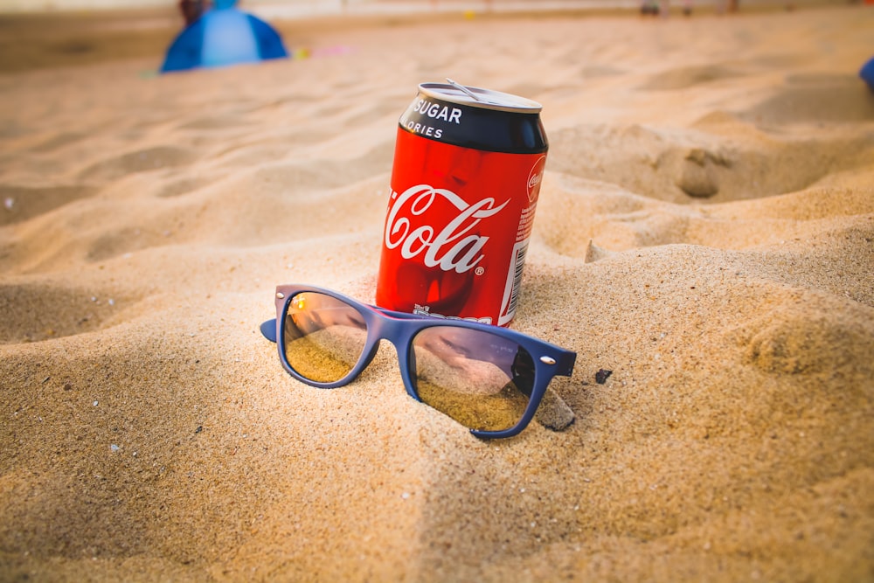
What length does the sunglasses at (426, 356) have? Tell me briefly.
Around 13.2 centimeters long.

I need the width of the sunglasses lens at (473, 376). Tell me briefly.
It's about 5.3 centimeters across.

For a two-finger grasp, how wide is the coca-cola can at (461, 204)? Tell me briefly.
It's about 6.3 centimeters across.

Looking at this picture, how long is the silver can lid at (479, 97)? Tell me briefly.
That's around 5.5 centimeters.

